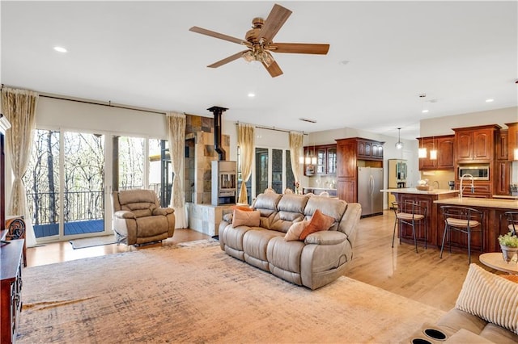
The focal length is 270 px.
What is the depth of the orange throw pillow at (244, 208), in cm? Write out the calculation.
Endpoints: (233, 208), (252, 208)
Physical size ≈ 32.8 cm
Size in the image = 252 − 233 = 19 px
Distance = focal length × physical size ÷ size in the image = 270 × 32.8 ÷ 19 = 466.1 cm
